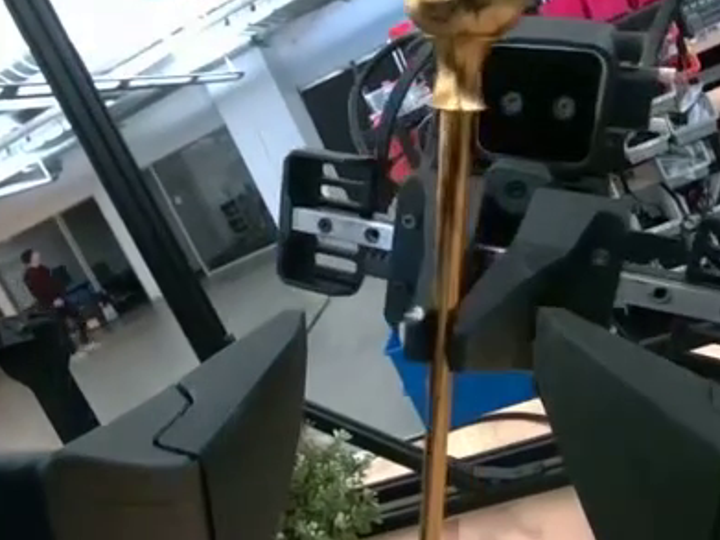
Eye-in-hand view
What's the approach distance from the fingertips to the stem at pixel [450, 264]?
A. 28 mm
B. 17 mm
A
